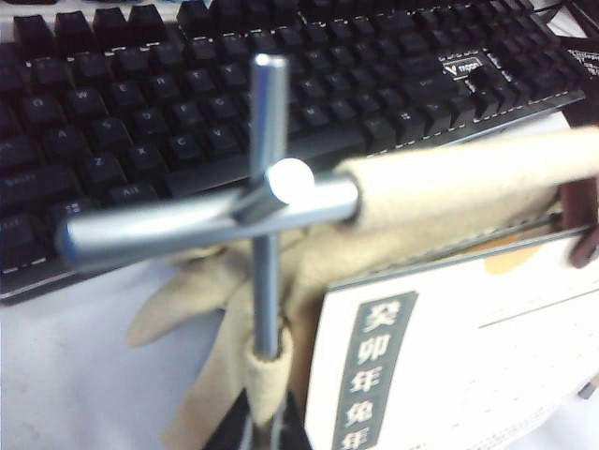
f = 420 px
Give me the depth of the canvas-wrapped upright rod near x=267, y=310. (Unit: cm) The depth is 7.6 centimetres.
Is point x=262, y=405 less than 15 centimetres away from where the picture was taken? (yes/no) yes
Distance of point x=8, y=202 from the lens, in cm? 16.2 centimetres from the camera.
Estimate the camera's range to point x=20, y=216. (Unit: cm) 16.2 centimetres, roughly.
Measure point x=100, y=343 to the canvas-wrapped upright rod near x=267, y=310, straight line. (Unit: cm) Close to 13.0 centimetres.
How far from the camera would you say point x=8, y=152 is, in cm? I'd say 17.0 centimetres.
